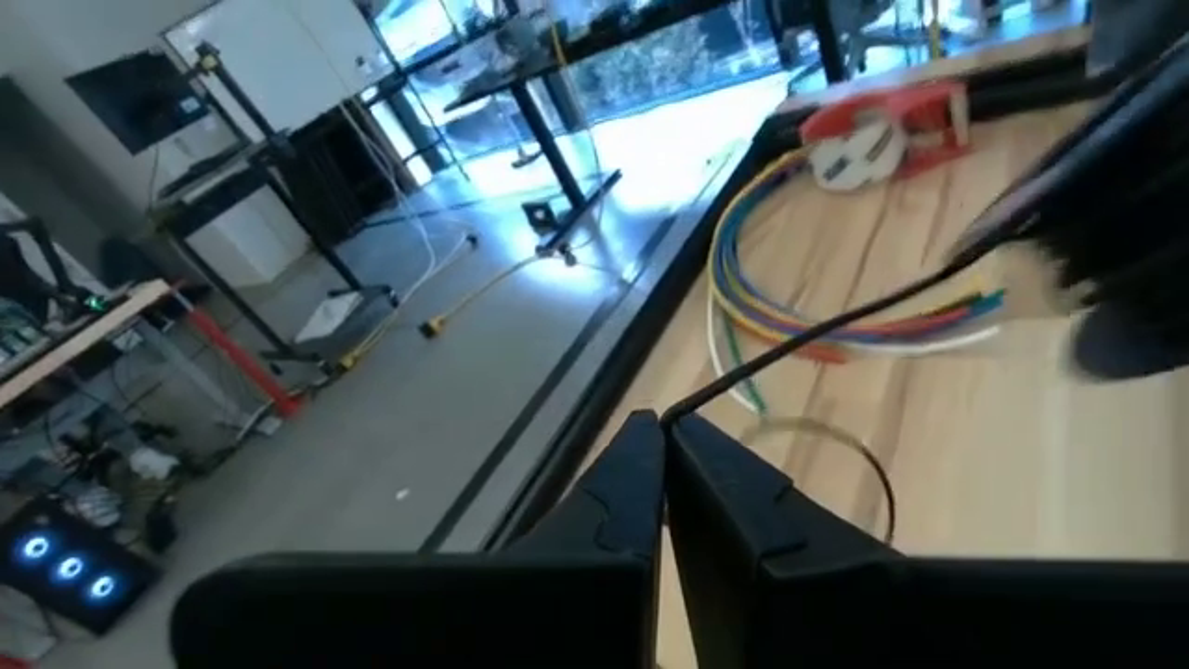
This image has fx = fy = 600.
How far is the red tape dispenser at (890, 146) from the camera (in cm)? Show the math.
True size ≈ 7.9 cm
Edge pixels: (878, 92), (898, 177)
Size in pixels = √((898 - 878)² + (177 - 92)²) = 87 px
Depth = focal length × true size / size in pixels = 600 × 7.9 / 87 = 54.5 cm
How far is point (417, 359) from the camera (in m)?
2.669
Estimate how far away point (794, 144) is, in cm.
64.6
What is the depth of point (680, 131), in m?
3.399
